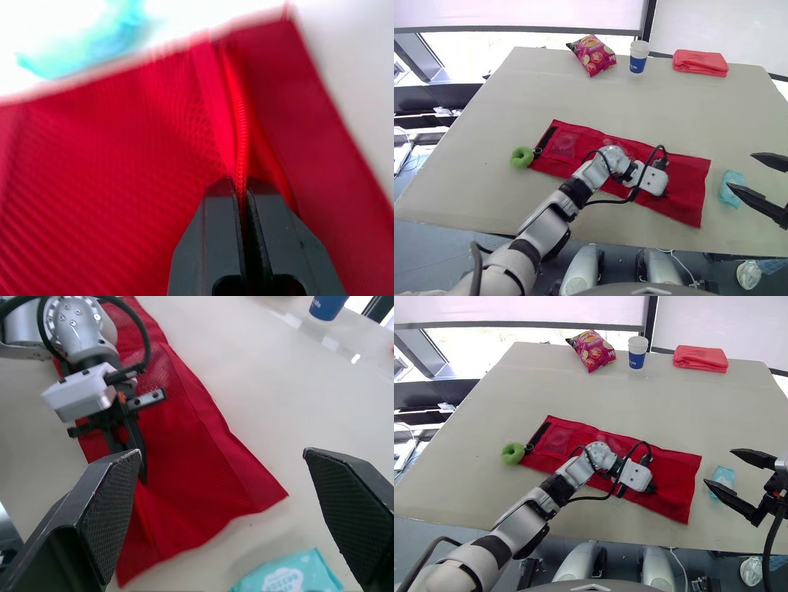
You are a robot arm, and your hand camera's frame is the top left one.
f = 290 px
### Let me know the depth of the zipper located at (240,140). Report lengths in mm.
approximately 98 millimetres

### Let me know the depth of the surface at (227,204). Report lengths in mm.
approximately 72 millimetres

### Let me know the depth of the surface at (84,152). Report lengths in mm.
approximately 126 millimetres

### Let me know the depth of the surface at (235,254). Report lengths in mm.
approximately 60 millimetres

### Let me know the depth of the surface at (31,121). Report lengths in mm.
approximately 141 millimetres

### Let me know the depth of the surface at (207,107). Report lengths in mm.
approximately 115 millimetres

